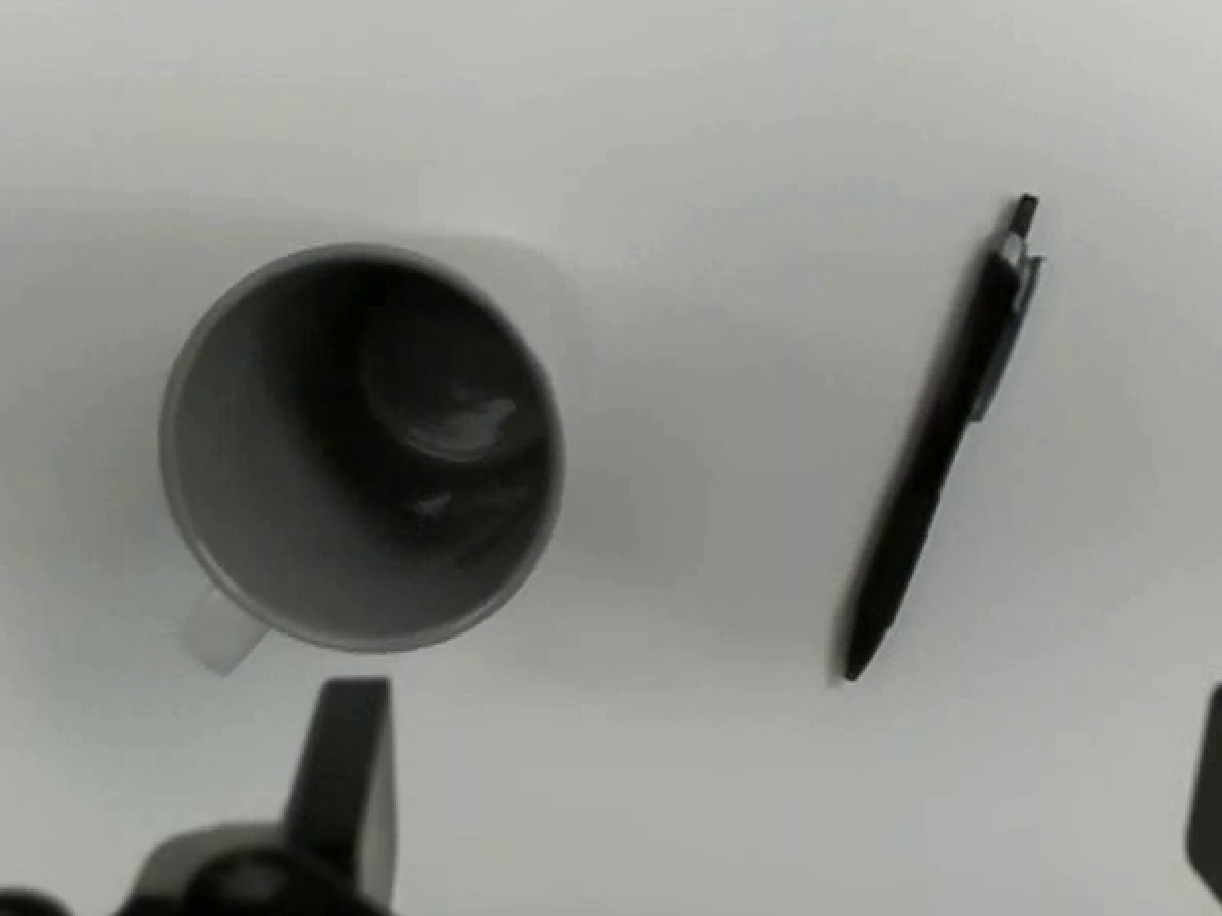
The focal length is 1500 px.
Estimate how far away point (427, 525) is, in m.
0.404
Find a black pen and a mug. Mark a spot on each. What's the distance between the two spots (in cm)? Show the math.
Black pen: at (992, 323), depth ~ 40.0 cm
Mug: at (366, 445), depth ~ 42.0 cm
Offset across the image ~ 17.2 cm
Depth offset = 42.0 - 40.0 = 2.0 cm
Distance = sqrt(offset across the image**2 + depth offset**2) = sqrt(17.2**2 + 2.0**2) = 17.3 cm
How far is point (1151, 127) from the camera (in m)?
0.385
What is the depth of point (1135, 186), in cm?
39.0
